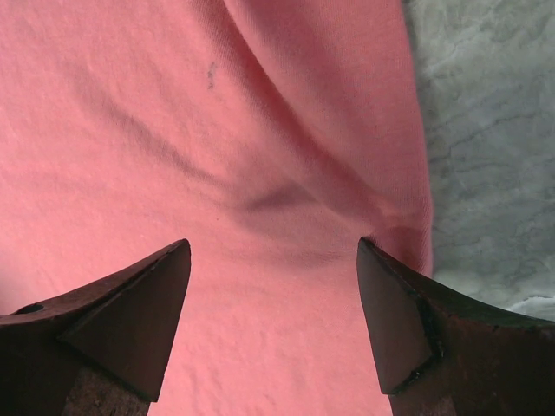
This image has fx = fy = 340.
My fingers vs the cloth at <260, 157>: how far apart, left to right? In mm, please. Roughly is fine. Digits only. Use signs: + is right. -5
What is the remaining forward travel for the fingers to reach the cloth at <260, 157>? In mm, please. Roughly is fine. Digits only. 32
